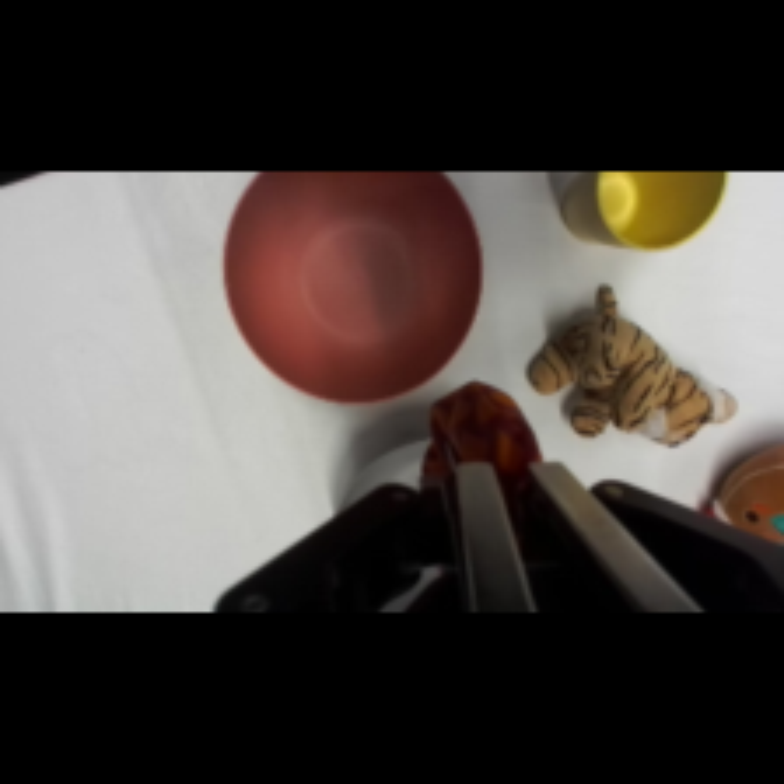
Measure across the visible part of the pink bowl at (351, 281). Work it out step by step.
True size ≈ 17.3 cm
Edge pixels: (229, 287), (477, 287)
Apparent size = 477 − 229 = 248 px
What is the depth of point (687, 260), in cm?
33.9
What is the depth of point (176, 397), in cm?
36.5
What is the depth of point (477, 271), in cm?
28.5
